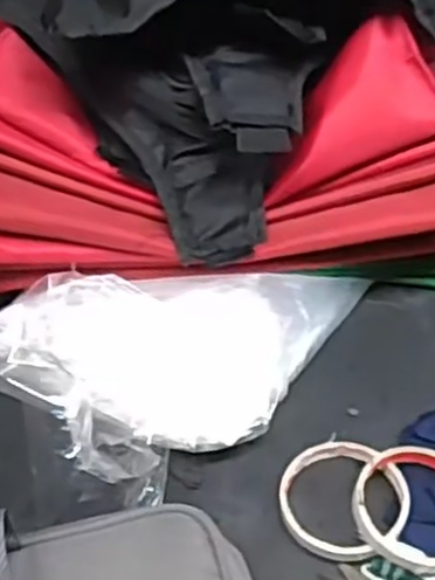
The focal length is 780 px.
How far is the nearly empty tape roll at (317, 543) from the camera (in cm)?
50.3
